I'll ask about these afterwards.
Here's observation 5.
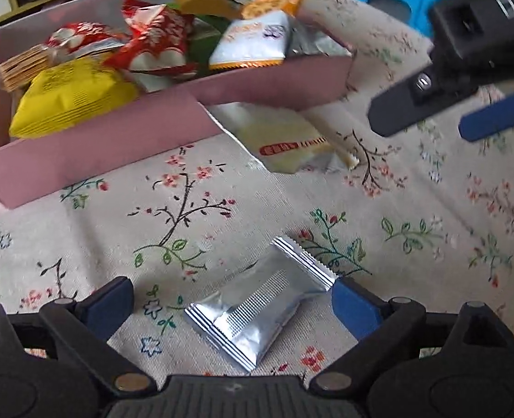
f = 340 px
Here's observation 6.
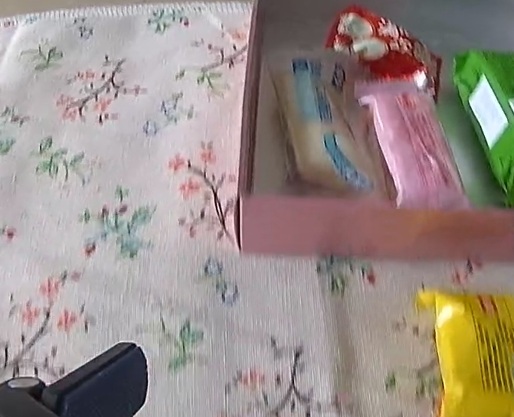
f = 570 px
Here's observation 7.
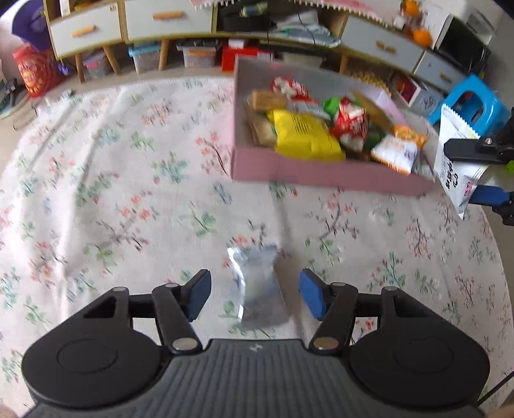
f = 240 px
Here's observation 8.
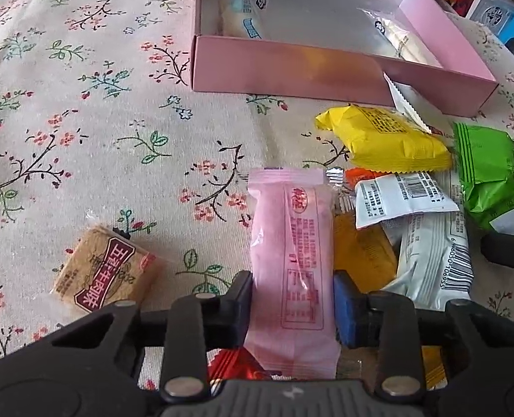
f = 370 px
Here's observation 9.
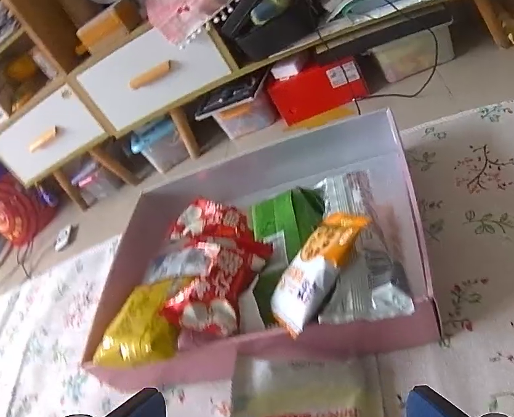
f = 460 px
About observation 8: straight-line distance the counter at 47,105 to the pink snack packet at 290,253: 0.19 meters.
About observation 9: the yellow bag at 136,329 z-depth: 0.27 meters.
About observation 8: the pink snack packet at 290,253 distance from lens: 0.15 meters.
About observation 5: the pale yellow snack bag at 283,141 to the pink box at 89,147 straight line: 0.11 meters.
